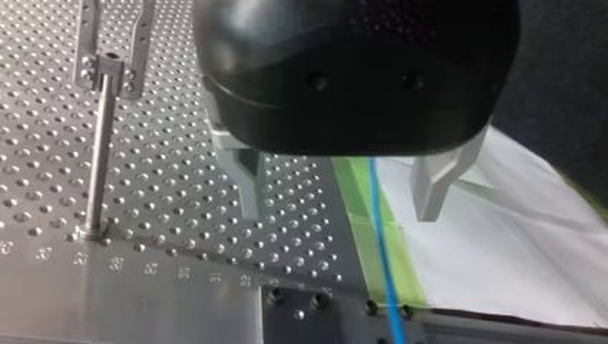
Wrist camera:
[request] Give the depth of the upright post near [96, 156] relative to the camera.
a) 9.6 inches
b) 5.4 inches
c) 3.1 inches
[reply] a
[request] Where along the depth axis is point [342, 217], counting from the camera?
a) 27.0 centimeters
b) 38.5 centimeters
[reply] b
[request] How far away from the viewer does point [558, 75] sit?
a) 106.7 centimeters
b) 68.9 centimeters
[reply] b
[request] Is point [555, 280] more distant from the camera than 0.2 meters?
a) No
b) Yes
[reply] b
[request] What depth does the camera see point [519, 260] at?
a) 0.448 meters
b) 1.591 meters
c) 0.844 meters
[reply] a
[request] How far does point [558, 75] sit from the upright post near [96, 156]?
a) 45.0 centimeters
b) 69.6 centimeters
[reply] b
